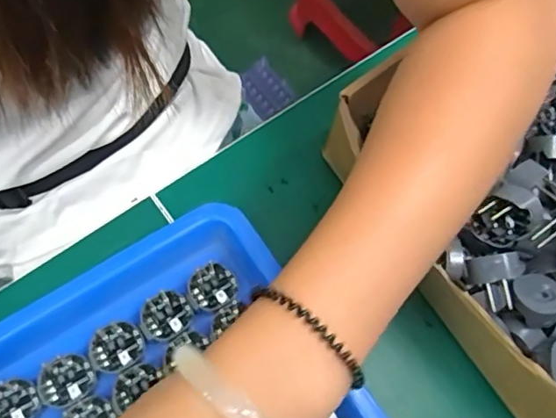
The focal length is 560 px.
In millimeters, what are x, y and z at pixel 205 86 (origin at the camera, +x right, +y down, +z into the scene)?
(-55, -92, 416)

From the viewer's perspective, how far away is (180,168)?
0.40 metres

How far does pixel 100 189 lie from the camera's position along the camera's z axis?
36.2 centimetres

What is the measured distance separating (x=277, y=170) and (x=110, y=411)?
17.1 centimetres

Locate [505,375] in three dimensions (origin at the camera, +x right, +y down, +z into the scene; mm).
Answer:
(111, 82, 282)

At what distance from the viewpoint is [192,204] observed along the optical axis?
1.150ft

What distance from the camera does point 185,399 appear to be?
0.668ft

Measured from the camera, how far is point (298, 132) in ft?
1.22

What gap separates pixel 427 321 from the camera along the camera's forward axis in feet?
1.08

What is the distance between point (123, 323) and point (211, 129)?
0.17 m

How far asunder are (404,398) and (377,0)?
906 mm

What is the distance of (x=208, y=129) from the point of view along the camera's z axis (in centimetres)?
41.5

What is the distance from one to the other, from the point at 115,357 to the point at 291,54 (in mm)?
1090

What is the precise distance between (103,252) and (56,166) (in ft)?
0.20

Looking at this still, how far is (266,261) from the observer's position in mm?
308

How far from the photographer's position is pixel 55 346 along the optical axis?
297 mm

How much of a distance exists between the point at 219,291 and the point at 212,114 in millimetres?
156

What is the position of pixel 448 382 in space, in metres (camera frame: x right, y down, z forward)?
(0.094, 0.096, 0.317)
